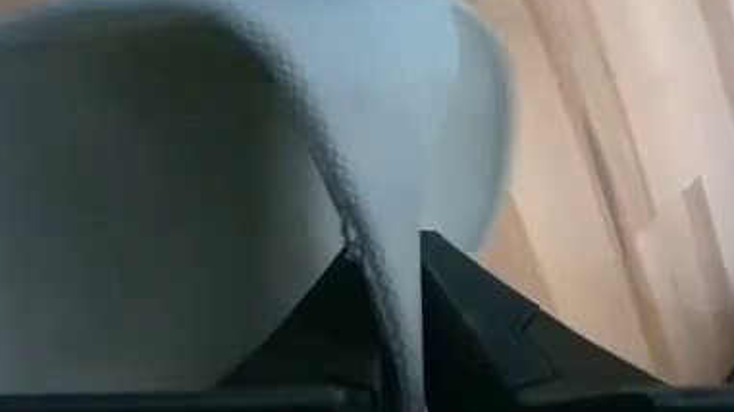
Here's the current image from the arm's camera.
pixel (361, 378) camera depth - 6cm
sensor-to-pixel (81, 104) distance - 14cm
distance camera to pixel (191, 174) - 15cm
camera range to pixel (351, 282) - 8cm
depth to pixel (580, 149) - 22cm
